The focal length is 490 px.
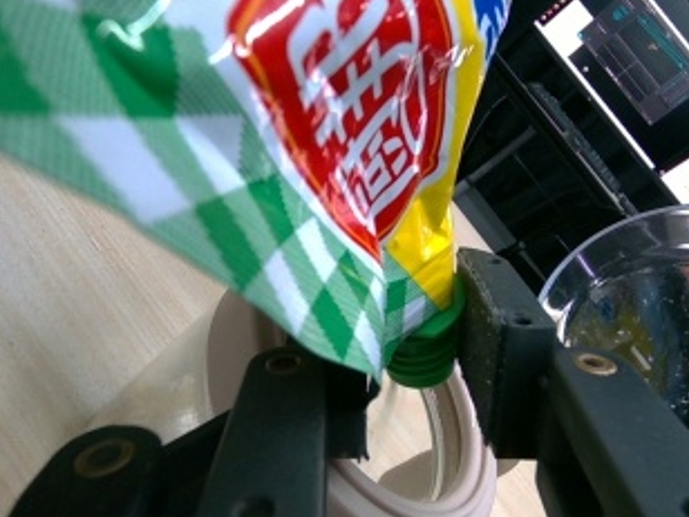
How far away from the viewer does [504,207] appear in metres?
2.073

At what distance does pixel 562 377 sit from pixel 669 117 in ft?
6.020

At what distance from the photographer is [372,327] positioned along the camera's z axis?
6.8 cm

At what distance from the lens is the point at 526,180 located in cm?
201.1

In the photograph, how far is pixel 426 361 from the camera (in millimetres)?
88

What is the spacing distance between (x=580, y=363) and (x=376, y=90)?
0.051 metres

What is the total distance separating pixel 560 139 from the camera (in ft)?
3.797

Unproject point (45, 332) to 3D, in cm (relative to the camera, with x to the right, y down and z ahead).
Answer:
(-9.7, 2.4, 16.2)

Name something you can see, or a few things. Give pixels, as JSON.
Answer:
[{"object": "pale ring", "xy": [423, 459]}]

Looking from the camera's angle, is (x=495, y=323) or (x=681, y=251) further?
(x=681, y=251)

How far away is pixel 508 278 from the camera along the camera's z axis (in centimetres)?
8.8

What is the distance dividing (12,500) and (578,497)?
0.139 m

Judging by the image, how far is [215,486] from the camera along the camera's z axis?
4.9 cm

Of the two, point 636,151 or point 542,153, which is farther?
point 542,153

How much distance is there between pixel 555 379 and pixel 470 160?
6.631ft

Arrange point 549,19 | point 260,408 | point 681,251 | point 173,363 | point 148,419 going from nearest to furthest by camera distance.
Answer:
point 260,408
point 681,251
point 148,419
point 173,363
point 549,19

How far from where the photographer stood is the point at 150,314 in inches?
7.64

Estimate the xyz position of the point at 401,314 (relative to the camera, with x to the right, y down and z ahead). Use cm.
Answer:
(1.2, 1.2, 10.0)
